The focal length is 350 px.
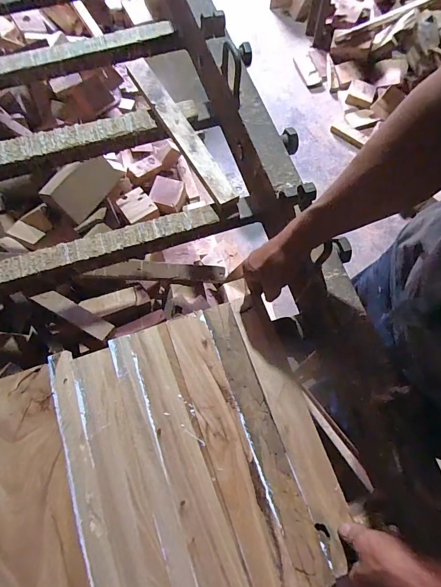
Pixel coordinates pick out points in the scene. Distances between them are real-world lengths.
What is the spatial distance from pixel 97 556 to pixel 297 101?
6.200ft

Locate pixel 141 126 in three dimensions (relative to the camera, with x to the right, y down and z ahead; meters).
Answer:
(-0.161, -0.342, 0.709)

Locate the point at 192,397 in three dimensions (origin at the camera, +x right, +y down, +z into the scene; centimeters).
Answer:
(-4.2, 15.5, 51.7)

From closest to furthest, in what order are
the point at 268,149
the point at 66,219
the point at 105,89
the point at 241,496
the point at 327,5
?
the point at 241,496 < the point at 268,149 < the point at 66,219 < the point at 105,89 < the point at 327,5

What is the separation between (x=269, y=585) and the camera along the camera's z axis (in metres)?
0.44

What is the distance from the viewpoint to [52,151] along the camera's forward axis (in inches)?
26.86

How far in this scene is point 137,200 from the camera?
1.26 m

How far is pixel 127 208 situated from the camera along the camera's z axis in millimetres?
1261

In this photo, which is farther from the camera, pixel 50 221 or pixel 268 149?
pixel 50 221

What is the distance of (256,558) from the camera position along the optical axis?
45.0cm

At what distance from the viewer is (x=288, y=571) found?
0.45 meters

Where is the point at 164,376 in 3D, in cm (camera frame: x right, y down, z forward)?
(-8.5, 12.7, 53.0)

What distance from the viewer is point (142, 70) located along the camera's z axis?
0.72m

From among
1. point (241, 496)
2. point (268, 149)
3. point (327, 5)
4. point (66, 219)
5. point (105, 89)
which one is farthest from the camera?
point (327, 5)

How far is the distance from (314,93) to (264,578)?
75.94 inches

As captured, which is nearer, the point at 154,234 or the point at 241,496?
the point at 241,496

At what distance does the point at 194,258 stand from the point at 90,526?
94.3 cm

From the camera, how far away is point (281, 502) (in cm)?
47.0

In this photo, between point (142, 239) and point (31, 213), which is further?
point (31, 213)

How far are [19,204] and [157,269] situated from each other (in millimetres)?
582

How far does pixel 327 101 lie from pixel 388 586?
1914mm

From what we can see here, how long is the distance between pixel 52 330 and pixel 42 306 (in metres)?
0.07

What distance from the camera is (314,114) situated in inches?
68.16
